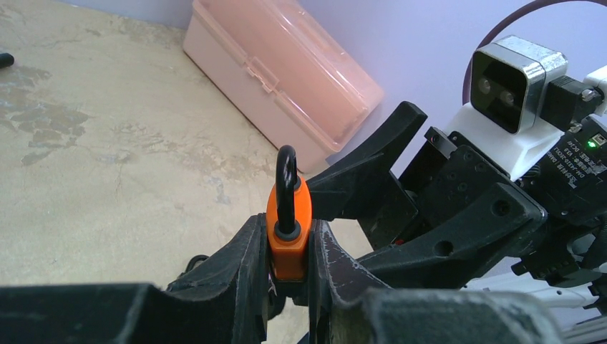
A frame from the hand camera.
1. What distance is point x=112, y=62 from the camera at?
Roughly 0.534 m.
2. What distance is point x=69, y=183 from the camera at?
Roughly 0.374 m.
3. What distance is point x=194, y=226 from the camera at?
Roughly 0.449 m.
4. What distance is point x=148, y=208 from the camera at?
Roughly 0.420 m.
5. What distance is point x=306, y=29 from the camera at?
Roughly 0.631 m.
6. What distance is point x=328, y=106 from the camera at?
Roughly 0.595 m.
